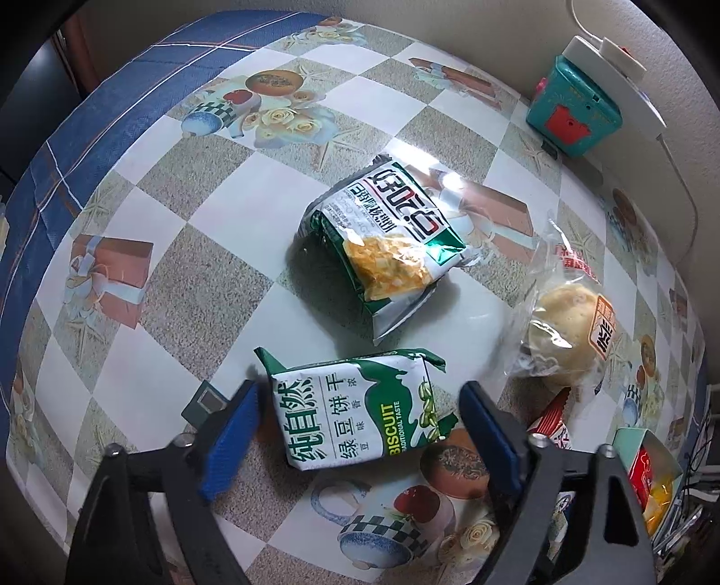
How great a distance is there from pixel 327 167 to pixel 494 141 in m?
0.142

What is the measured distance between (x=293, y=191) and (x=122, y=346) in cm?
13.4

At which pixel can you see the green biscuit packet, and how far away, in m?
(360,410), 0.100 m

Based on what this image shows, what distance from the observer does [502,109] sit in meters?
0.194

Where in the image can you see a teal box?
[574,112]

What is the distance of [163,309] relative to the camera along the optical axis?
0.121 metres

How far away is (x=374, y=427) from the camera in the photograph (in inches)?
3.93

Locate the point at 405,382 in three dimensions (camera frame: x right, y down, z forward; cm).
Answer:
(1.8, 2.8, 10.3)

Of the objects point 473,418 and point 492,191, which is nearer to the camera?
point 473,418

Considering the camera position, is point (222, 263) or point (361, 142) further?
point (361, 142)

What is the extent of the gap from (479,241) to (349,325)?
93mm

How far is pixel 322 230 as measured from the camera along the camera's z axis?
11.7 centimetres

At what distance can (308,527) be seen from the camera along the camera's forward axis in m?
0.107

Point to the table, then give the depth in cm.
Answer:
(216, 310), 12.5 cm

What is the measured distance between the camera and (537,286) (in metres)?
0.108

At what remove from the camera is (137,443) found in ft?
0.337

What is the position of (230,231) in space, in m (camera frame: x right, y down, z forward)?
(-0.069, -0.042, 0.134)

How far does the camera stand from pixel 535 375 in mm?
114

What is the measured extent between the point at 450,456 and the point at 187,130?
10.84 inches

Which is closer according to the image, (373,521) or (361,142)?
(373,521)
